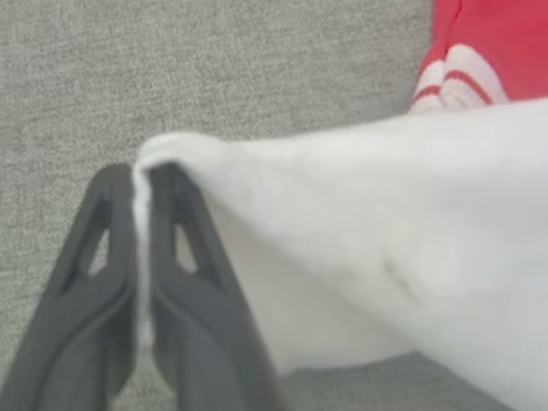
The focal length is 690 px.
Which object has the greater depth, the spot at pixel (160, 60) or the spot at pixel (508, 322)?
the spot at pixel (160, 60)

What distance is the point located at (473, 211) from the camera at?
11.4 centimetres

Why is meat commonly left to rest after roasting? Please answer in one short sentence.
Resting helps the meat retain its juices when it is carved.

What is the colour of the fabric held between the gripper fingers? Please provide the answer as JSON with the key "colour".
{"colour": "white"}

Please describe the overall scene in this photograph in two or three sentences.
A dark gripper holds the edge of a piece of white fabric above a grey, textured surface. The white fabric extends across the right side of the view, and a small dark mark is visible on it. A red fabric item with white and red striped trim lies in the upper right corner.

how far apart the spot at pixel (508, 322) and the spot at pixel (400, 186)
2.9 centimetres

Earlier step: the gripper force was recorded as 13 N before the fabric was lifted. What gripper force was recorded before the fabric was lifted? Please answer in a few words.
It was 13 N.

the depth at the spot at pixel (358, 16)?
18.7 centimetres

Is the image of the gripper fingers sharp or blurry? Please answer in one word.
Blurry

